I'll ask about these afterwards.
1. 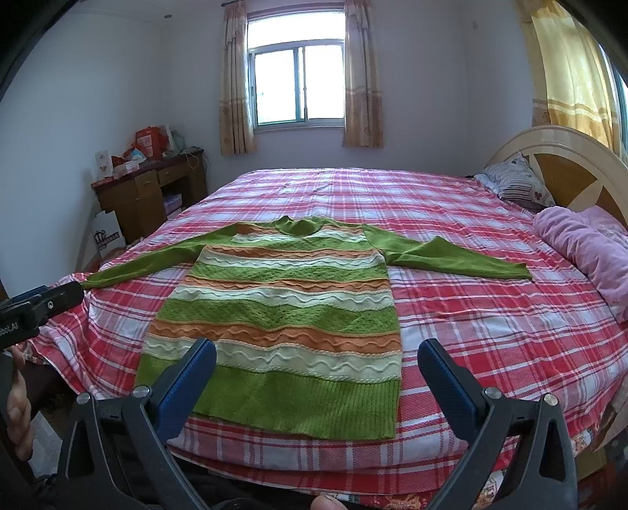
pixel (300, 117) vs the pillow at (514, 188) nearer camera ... the pillow at (514, 188)
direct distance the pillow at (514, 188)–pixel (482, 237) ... 0.69 meters
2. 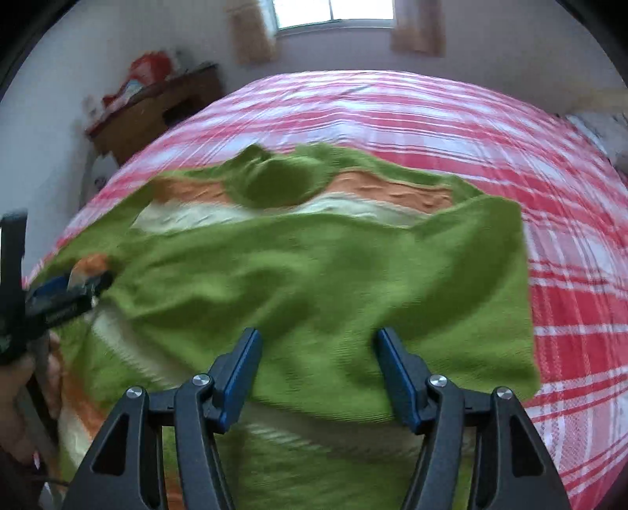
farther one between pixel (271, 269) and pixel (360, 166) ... pixel (360, 166)
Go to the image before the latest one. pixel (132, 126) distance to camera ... 1.54 meters
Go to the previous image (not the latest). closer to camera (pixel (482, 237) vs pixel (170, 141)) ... pixel (482, 237)
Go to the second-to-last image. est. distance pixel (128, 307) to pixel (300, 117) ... 2.33 meters
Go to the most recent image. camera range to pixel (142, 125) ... 1.04 meters
